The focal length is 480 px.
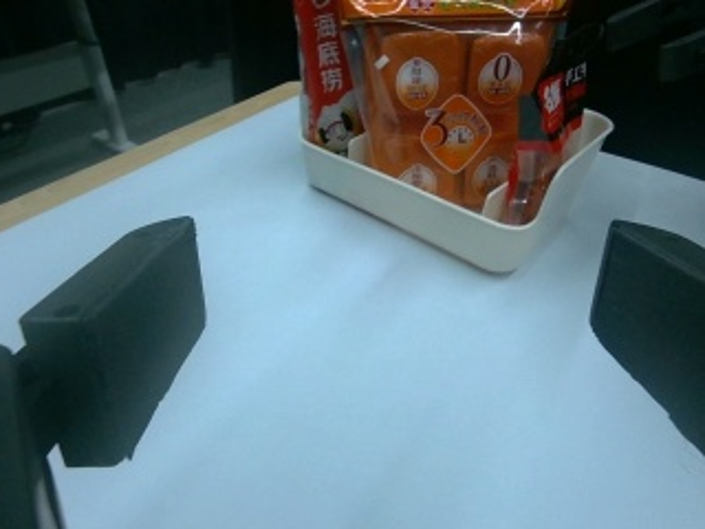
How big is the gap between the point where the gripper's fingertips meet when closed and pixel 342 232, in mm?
296

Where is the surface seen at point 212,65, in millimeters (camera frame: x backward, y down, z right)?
(-2638, -1093, -763)

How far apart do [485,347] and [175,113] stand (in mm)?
2147

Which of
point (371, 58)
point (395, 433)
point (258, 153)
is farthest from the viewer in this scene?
point (258, 153)

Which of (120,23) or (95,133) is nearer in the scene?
(95,133)

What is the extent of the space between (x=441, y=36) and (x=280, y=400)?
27.6 centimetres

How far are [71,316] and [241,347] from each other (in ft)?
0.81

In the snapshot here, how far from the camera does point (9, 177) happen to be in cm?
170.0

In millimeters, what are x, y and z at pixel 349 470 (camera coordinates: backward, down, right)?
(-247, 106, -1)

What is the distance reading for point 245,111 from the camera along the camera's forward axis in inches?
24.24

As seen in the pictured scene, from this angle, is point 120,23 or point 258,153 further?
point 120,23

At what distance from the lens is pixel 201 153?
1.646 feet

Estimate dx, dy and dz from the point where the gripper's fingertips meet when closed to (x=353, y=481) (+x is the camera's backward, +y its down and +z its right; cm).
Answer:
(-13.4, 11.5, -0.7)

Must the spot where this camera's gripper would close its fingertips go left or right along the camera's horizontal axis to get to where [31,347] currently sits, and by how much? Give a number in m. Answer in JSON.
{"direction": "left", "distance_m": 0.052}

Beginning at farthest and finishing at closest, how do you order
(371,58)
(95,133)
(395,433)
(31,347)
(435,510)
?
(95,133)
(371,58)
(395,433)
(435,510)
(31,347)

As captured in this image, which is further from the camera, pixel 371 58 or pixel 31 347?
pixel 371 58

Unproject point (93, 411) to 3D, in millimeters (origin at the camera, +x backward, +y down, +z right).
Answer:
(-70, 21, -37)

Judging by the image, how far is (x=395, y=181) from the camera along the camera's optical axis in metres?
0.37

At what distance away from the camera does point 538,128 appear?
11.80 inches

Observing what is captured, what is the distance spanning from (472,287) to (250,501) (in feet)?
0.69

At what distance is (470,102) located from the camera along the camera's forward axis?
0.37 metres

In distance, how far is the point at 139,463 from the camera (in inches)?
9.73

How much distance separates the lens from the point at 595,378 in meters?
0.29

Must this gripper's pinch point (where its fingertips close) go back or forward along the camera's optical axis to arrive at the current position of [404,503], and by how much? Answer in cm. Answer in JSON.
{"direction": "forward", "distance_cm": 12.7}

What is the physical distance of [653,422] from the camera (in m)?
0.27

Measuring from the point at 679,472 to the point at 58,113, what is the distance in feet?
8.14

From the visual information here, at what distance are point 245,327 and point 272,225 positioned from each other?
0.379 feet
